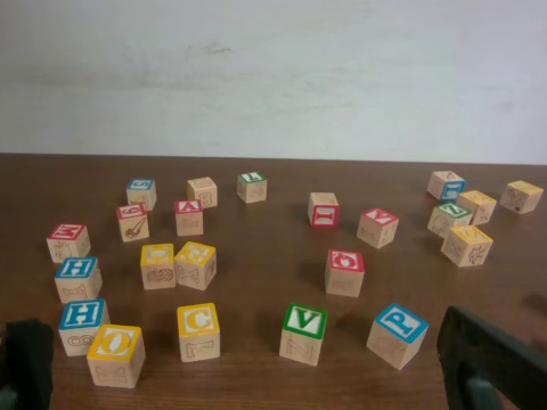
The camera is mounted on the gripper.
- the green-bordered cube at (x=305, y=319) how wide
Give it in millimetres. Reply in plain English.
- Maybe 29 mm.
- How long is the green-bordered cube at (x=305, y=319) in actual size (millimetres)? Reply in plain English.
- Somewhere around 41 mm.
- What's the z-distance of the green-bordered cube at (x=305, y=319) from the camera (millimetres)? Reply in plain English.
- About 284 mm.
